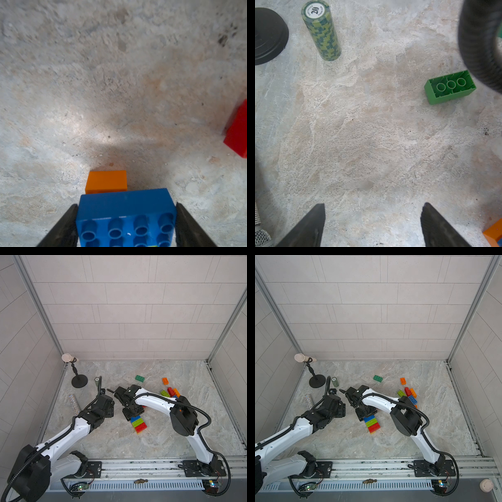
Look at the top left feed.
Getting the TCP in line with the orange block at pixel (106, 181) takes 1.5 centimetres to the left and 0.5 centimetres up.
The axial distance from the jaws to the orange block at pixel (106, 181) is 1.8 centimetres.
